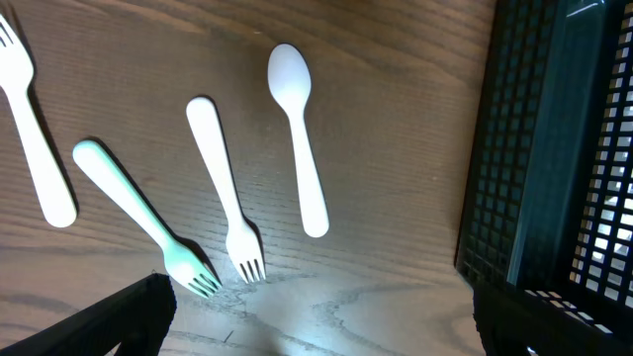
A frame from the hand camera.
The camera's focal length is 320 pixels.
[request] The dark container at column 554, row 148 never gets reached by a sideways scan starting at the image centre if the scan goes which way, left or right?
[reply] Left
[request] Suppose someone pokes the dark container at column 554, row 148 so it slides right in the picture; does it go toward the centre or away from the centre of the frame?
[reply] Away from the centre
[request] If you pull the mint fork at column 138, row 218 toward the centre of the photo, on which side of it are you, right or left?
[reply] Right
